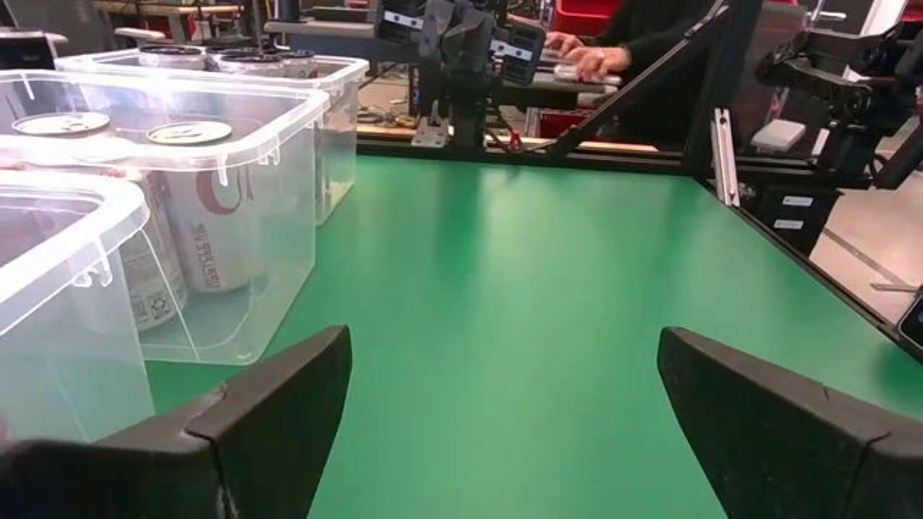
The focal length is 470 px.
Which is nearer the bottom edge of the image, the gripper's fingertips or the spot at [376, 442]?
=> The spot at [376, 442] is closer to the bottom edge than the gripper's fingertips.
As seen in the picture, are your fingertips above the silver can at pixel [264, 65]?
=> No.
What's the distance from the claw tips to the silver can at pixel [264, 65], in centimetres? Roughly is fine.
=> That's about 43 centimetres.
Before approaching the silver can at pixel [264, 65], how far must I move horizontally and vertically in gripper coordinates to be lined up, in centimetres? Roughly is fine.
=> Move 20 centimetres to the left and 8 centimetres up.
